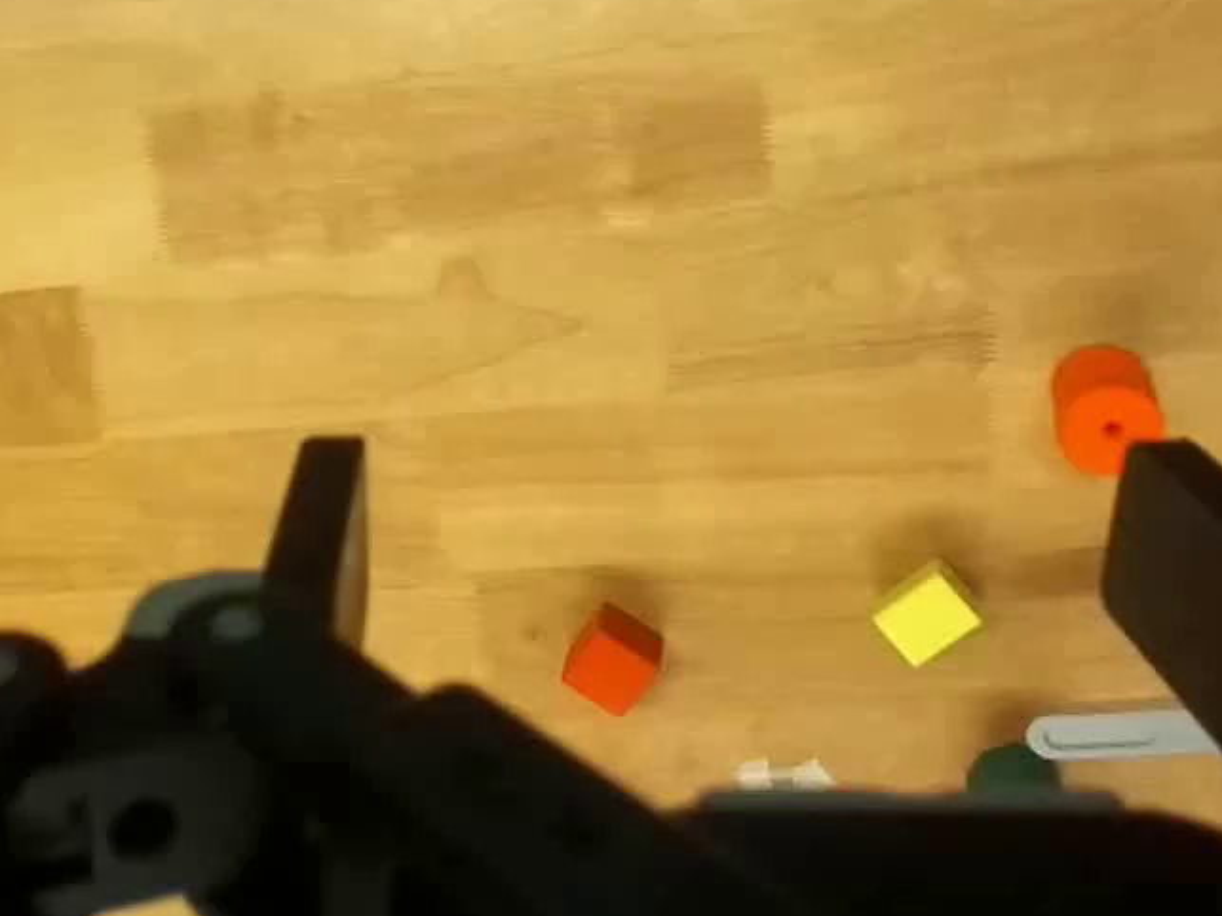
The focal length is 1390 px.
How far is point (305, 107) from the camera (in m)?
0.604
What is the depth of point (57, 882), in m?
0.112
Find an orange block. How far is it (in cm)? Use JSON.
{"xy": [614, 660], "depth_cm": 60.4}
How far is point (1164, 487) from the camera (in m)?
0.148
